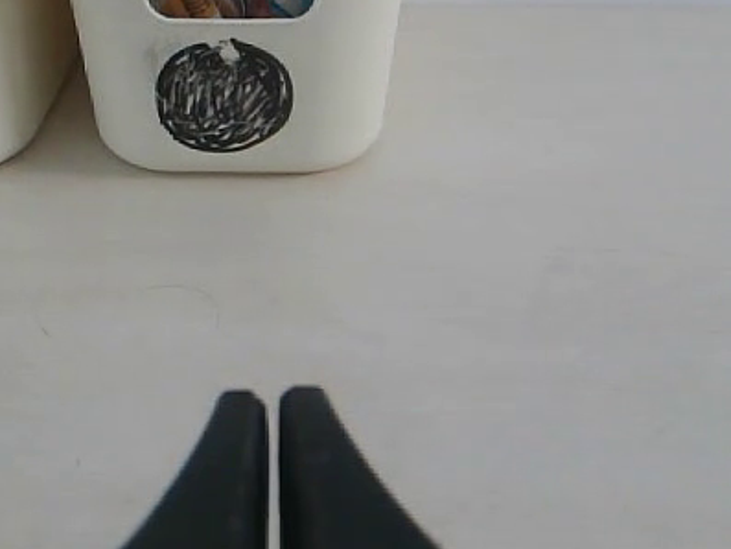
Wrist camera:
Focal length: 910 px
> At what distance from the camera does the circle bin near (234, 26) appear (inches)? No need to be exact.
About 16 inches from the camera.
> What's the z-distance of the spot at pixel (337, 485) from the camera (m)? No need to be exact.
It's 0.09 meters away.
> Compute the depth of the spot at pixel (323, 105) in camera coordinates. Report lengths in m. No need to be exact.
0.45 meters.
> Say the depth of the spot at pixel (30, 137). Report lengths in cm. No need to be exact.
I'd estimate 49 centimeters.
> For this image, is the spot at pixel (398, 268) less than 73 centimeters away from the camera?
yes
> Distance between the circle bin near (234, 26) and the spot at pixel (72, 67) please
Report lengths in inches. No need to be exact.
I get 8 inches.
